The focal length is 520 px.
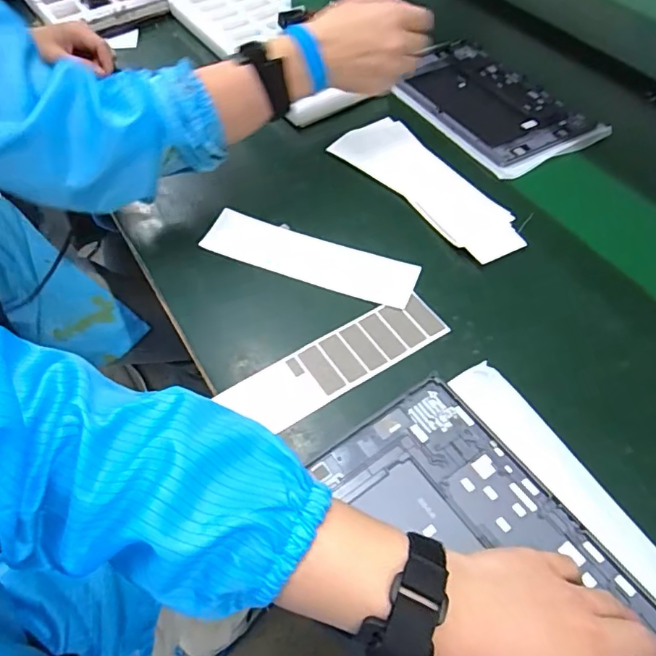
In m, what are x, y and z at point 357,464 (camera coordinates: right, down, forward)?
(0.022, 0.103, 0.391)

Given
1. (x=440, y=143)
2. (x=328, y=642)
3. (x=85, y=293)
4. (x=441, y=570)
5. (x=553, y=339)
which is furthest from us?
(x=328, y=642)

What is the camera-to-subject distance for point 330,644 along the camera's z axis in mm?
943

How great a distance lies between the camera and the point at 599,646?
0.872 ft

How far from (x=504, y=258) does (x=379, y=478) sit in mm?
256

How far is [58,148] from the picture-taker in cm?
41.3

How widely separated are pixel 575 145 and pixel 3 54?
23.62 inches

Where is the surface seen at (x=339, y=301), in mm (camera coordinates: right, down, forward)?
(11, -25, 486)

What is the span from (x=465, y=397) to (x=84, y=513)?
286 millimetres

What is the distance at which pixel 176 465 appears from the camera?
25.2 cm

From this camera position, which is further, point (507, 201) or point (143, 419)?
point (507, 201)

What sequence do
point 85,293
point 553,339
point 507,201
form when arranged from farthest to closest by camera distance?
point 85,293 → point 507,201 → point 553,339

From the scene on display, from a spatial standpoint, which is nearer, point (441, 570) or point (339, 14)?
point (441, 570)

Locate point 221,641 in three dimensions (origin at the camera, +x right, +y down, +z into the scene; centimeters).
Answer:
(-17.0, 50.0, 83.1)

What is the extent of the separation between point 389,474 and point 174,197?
1.232 ft

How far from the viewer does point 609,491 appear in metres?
0.379

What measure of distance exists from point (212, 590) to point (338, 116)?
0.569 metres

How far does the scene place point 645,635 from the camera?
0.293m

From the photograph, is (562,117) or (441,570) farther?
(562,117)

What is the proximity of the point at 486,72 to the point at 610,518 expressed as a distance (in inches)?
24.35

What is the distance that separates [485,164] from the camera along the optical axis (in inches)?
23.69

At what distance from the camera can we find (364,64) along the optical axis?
0.505 m

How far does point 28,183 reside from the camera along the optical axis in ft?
1.425
